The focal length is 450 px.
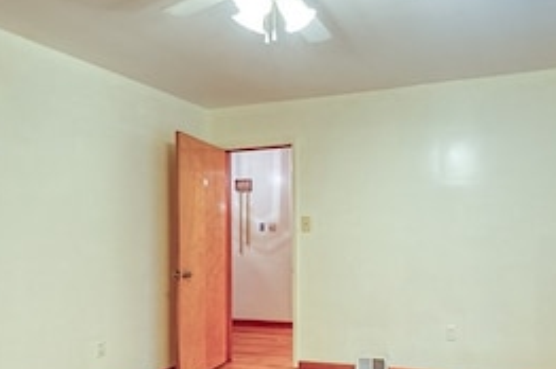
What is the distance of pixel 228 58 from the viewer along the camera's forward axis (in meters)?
3.22

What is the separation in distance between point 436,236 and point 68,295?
2.54 m

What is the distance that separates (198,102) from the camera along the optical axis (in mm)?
4345

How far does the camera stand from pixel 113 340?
11.7 ft

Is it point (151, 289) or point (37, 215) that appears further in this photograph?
point (151, 289)

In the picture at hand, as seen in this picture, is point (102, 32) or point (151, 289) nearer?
point (102, 32)

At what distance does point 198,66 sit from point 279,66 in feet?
1.79

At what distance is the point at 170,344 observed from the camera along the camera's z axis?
396 centimetres

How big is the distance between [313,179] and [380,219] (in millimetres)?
694

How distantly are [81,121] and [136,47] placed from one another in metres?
0.67

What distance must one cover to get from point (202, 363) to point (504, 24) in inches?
132

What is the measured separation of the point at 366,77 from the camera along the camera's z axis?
11.1 feet

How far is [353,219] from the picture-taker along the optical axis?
372 cm

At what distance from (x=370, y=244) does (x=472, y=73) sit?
5.05 feet

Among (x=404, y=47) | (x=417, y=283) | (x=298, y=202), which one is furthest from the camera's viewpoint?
(x=298, y=202)

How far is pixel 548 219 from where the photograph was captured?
2.88m

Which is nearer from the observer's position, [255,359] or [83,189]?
[83,189]

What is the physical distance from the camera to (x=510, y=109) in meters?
3.11

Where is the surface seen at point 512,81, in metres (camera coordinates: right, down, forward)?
(1.77, -0.76, 3.12)

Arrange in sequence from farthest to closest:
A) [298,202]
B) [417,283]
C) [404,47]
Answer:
[298,202] → [417,283] → [404,47]

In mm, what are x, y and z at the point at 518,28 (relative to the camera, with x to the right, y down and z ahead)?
(1399, -889, 2422)

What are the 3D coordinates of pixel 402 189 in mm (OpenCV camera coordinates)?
(1042, 52, 3510)

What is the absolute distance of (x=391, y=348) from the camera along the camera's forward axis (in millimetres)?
3431
